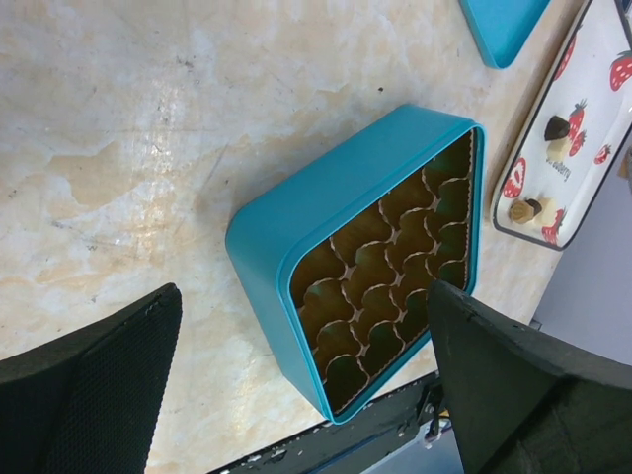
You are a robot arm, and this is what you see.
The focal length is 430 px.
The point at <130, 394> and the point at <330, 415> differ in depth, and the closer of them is the point at <130, 394>.
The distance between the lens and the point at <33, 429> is 66mm.
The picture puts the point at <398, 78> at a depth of 302mm.
